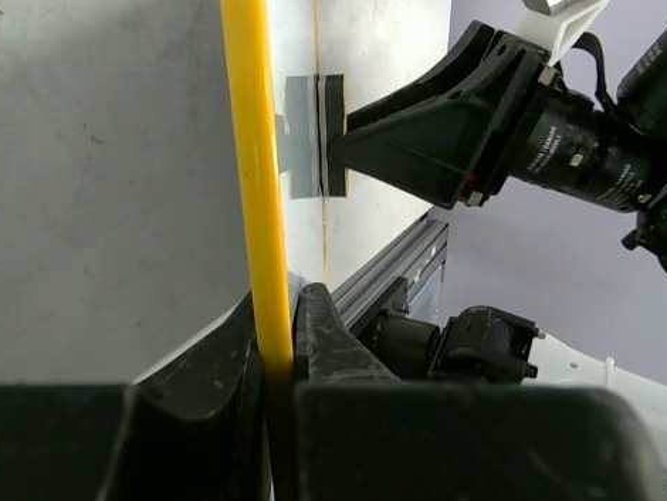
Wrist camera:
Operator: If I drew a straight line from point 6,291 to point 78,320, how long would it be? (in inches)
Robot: Approx. 1.4 inches.
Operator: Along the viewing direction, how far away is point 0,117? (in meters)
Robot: Approx. 0.174 meters.
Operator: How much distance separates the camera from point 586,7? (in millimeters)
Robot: Approx. 300 millimeters.
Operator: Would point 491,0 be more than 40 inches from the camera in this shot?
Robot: No.
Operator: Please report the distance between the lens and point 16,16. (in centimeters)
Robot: Approx. 17.2 centimeters.
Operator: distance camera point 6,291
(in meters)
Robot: Approx. 0.188 meters.
